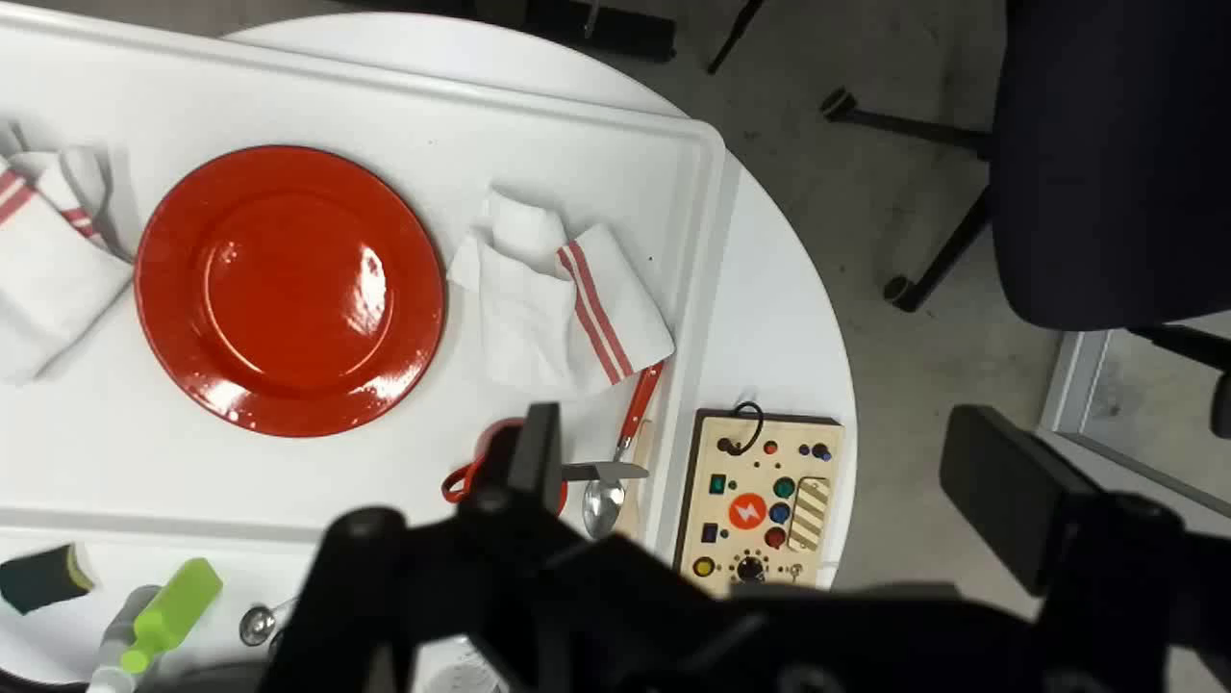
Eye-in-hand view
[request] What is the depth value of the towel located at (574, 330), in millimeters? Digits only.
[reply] 618
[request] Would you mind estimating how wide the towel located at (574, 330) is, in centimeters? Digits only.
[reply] 14.0
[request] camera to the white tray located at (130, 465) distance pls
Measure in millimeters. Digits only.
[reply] 651
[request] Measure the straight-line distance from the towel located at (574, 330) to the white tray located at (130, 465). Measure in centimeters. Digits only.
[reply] 43.0
